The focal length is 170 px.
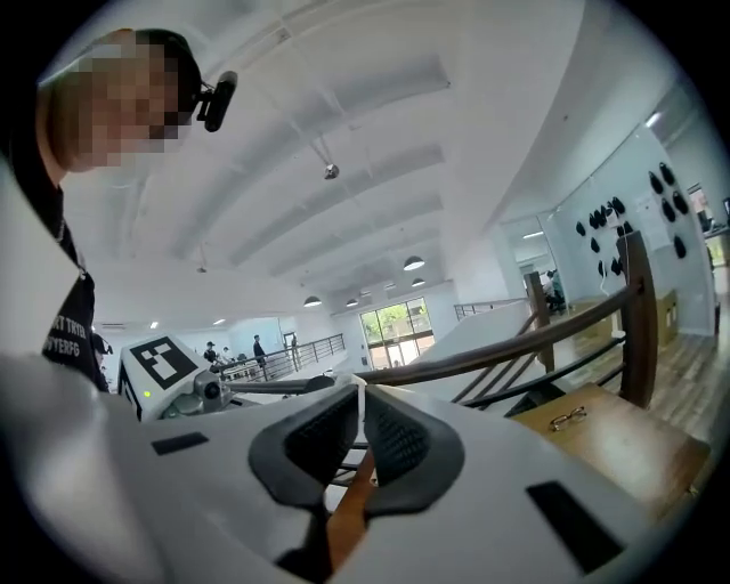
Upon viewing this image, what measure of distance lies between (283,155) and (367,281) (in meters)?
4.702

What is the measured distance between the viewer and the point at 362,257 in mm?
5421

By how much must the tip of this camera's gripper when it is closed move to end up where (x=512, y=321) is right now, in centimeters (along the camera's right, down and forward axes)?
(179.1, 21.6, 159.6)

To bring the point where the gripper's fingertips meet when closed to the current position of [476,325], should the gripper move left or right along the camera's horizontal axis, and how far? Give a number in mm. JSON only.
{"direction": "right", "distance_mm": 1347}

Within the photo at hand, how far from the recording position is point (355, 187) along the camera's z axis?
287.8 cm

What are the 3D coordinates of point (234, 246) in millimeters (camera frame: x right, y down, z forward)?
(-3094, -1234, 3450)

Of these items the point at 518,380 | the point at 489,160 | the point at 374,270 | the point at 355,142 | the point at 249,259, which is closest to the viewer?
the point at 489,160

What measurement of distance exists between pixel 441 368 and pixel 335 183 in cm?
321.8

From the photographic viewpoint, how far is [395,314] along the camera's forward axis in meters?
6.092

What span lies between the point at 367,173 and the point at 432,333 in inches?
201.59

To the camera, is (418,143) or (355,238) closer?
(418,143)

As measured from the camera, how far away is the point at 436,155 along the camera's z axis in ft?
7.985

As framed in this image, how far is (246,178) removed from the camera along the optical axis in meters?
1.964

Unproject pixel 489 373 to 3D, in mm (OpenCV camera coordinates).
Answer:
(1501, 897, 1713)

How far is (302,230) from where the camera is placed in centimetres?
370.6

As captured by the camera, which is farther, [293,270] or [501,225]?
[293,270]

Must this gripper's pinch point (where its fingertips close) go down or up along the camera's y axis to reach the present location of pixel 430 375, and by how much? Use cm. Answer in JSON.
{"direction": "down", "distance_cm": 26.2}

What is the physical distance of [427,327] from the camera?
575.5 cm

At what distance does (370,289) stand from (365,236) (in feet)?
7.184

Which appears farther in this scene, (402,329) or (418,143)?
(402,329)

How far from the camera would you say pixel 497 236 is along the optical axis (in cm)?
254.8

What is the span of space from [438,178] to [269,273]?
524.0cm

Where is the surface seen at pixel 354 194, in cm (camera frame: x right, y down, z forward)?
(-19.7, -195.7, 294.8)

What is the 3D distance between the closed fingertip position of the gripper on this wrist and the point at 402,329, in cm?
613.5

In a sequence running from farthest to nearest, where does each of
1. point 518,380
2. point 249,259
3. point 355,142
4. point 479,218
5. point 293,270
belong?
point 293,270, point 249,259, point 479,218, point 355,142, point 518,380

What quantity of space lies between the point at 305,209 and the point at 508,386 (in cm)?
435.8

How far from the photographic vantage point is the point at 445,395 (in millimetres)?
1837
